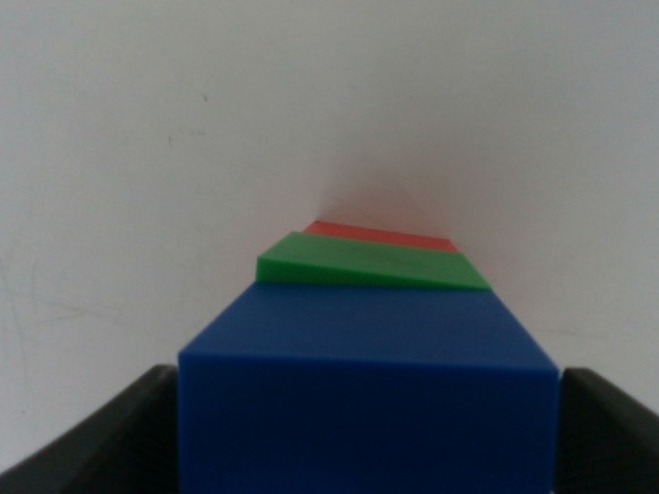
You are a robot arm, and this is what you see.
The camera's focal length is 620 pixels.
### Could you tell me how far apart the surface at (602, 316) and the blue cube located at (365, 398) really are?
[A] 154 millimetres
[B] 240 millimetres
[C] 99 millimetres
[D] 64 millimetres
A

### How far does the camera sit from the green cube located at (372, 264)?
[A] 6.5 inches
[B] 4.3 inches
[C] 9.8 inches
A

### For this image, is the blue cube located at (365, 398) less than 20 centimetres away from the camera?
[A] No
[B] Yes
B

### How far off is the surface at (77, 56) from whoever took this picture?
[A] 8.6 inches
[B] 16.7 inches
A

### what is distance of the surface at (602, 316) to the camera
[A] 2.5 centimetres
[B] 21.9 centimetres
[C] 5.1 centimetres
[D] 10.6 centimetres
B

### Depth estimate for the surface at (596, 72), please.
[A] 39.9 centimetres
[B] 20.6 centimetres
B

